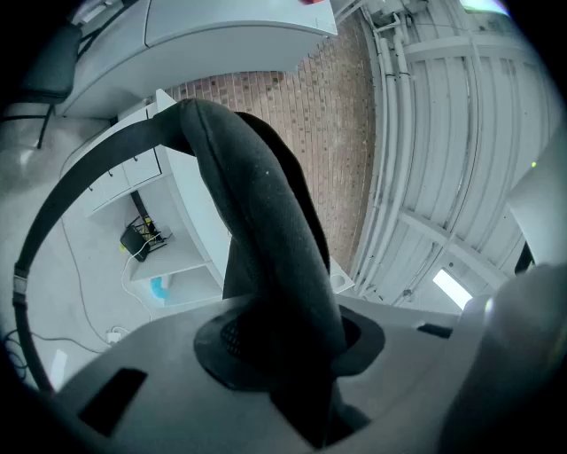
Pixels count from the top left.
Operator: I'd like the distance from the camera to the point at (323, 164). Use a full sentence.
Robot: The estimated depth of the point at (323, 164) from the camera is 48.4 inches.
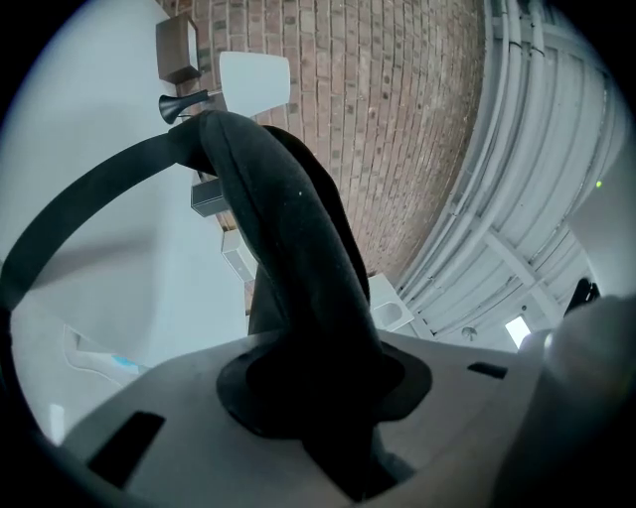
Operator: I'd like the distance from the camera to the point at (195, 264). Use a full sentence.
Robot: The estimated depth of the point at (195, 264) from the camera is 14.6 inches.
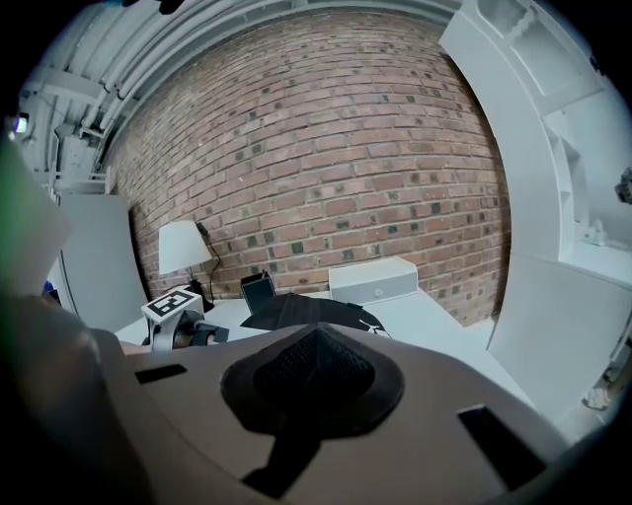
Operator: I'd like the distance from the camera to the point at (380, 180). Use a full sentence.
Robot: The estimated depth of the point at (380, 180) from the camera is 18.4 inches.
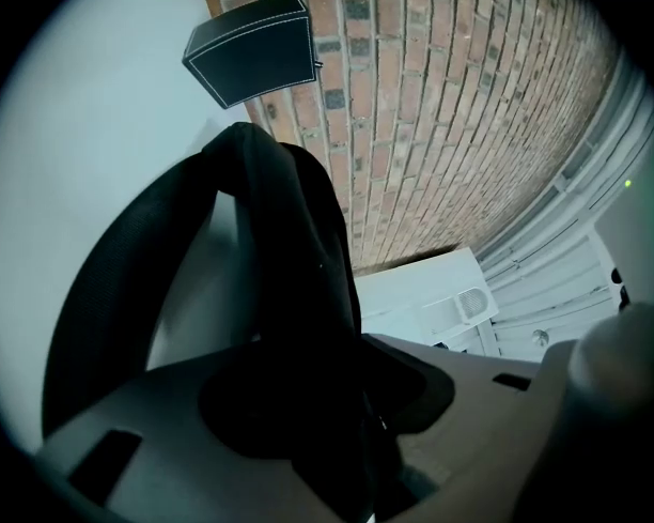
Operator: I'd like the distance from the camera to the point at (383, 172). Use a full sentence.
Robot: The estimated depth of the point at (383, 172) from the camera is 17.0 inches.
